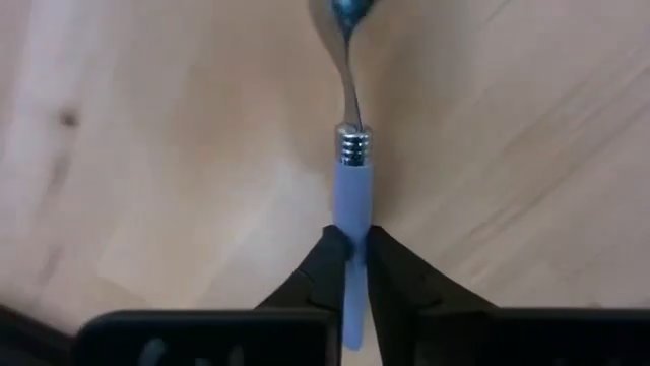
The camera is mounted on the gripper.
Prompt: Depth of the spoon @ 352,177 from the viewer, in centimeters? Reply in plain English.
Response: Approximately 9.1 centimetres.

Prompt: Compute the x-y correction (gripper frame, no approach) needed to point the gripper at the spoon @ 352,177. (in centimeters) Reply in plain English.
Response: Roughly 0.3 centimetres left and 2.6 centimetres up.

